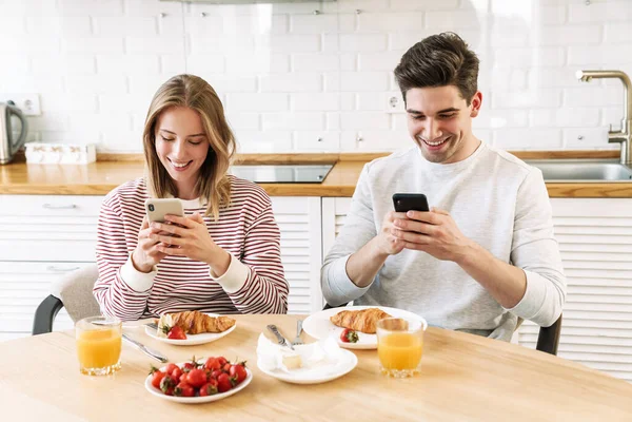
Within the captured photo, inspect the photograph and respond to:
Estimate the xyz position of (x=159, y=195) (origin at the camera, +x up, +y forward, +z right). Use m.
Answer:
(0.04, 2.18, -0.44)

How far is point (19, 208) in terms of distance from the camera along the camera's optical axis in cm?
315

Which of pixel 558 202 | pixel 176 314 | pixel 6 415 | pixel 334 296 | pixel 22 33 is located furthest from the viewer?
pixel 22 33

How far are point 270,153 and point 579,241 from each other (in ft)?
4.69

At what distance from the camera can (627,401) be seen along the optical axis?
137 centimetres

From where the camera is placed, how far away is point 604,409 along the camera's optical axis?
133 centimetres

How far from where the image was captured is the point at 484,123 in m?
3.43

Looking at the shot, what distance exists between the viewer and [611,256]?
115 inches

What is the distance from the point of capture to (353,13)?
3.43 meters

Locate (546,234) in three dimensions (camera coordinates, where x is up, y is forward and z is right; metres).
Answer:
(-0.06, 1.99, 0.59)

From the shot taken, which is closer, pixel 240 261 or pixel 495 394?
pixel 495 394

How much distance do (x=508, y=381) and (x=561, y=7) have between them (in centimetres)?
228

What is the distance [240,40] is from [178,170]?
157 cm

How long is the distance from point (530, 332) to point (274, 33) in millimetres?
1702

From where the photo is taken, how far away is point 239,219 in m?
2.14

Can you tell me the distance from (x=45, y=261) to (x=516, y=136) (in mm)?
2076

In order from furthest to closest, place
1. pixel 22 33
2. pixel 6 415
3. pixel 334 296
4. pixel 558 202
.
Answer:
pixel 22 33 > pixel 558 202 > pixel 334 296 > pixel 6 415

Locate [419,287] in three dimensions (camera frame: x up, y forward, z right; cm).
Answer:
(-20, 207, 28)

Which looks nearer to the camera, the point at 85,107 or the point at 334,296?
the point at 334,296

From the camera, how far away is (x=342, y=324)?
1721mm

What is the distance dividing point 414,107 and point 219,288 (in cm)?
70

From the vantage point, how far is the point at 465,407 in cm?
134

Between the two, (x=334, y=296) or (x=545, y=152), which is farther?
(x=545, y=152)
